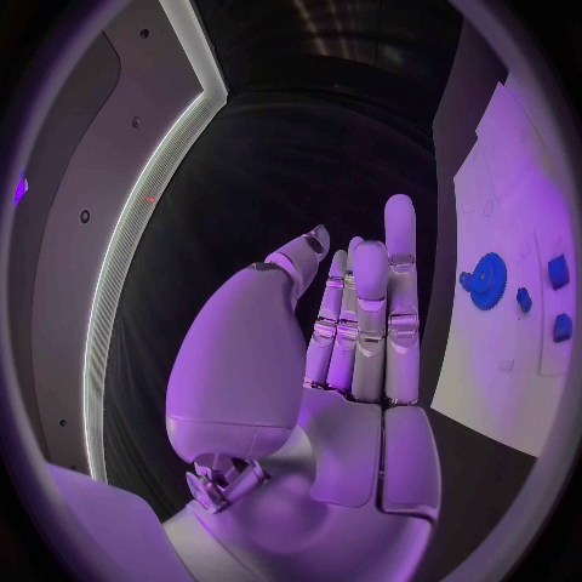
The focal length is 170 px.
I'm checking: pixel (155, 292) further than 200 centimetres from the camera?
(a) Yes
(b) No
b
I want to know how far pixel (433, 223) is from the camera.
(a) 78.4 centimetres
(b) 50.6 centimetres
b
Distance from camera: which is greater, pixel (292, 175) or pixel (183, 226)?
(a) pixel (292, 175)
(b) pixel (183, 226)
b
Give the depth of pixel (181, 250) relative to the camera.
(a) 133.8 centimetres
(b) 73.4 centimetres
b
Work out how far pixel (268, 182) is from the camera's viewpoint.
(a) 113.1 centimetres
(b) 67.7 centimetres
b
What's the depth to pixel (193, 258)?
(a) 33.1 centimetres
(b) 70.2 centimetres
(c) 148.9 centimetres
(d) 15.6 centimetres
b
